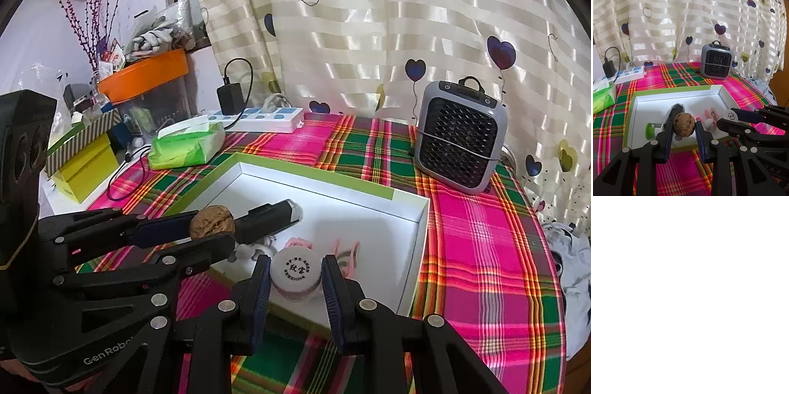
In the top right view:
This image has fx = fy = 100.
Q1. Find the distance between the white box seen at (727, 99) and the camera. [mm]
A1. The camera is 237 millimetres from the white box seen at (727, 99).

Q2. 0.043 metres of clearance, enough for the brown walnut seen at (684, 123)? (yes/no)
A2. yes

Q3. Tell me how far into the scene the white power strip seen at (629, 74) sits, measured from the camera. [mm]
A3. Its depth is about 316 millimetres.

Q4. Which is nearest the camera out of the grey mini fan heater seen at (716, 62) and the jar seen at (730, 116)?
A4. The jar is the nearer one.

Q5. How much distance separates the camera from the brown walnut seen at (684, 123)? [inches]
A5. Somewhere near 4.3 inches.

